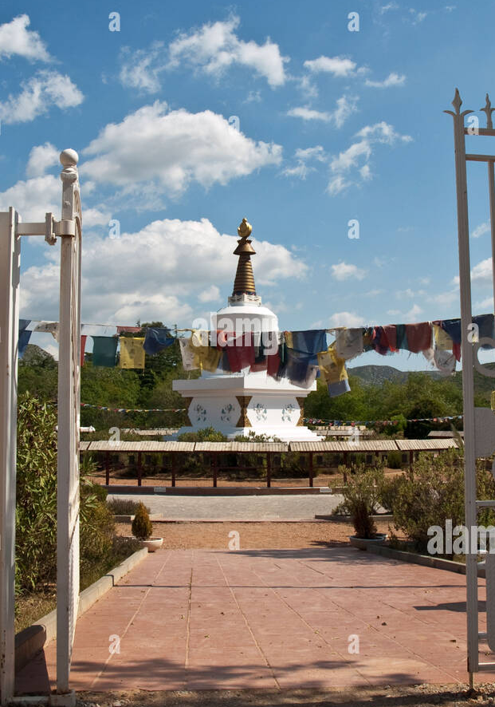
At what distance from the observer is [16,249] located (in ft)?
13.4

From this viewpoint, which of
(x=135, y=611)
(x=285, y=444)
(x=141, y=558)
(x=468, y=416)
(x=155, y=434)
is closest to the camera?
(x=468, y=416)

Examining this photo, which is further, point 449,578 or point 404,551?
point 404,551

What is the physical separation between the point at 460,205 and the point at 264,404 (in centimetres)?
2559

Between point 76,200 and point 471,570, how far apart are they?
9.75ft

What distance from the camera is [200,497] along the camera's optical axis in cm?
2032

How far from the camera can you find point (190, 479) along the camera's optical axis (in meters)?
25.7

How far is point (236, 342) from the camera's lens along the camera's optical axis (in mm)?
23871

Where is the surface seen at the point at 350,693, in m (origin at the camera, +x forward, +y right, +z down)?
(4.20, 0.57, 1.88)

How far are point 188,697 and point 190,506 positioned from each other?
46.6 feet

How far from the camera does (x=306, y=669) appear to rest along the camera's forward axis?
15.4ft

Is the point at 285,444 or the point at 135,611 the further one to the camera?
the point at 285,444

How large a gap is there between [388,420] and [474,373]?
29.2 m

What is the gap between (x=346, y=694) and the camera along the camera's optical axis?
4185 millimetres

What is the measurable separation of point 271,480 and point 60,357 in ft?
67.0

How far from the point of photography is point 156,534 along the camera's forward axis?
14.1m

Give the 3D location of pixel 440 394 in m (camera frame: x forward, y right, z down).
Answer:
(56.02, 14.08, 3.02)

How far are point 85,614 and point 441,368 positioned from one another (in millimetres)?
14836

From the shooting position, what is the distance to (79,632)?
567 centimetres

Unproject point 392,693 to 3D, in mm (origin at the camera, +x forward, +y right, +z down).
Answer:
(4185, 800, 1876)

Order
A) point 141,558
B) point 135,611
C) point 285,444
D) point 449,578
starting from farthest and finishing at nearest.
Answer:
point 285,444 > point 141,558 > point 449,578 > point 135,611

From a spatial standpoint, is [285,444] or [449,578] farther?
[285,444]

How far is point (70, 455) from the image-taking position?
4.01 metres
